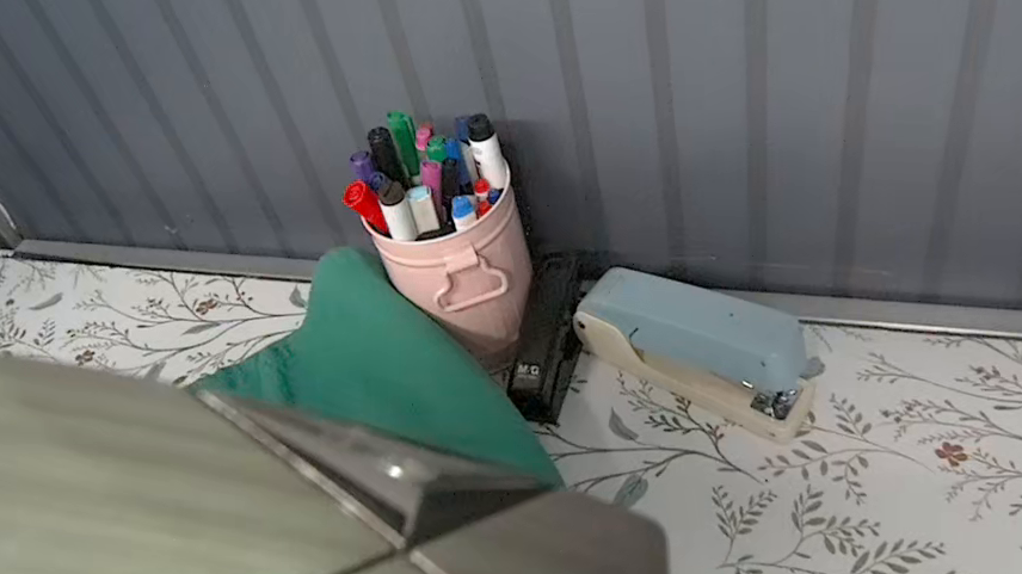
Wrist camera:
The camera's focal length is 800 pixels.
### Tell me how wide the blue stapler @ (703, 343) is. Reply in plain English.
The span of the blue stapler @ (703, 343) from edge to edge is 6.7 cm.

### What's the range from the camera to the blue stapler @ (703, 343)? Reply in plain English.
Seen from the camera, the blue stapler @ (703, 343) lies at a depth of 45.5 cm.

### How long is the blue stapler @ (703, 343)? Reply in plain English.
Based on the photo, the length of the blue stapler @ (703, 343) is estimated at 14.5 cm.

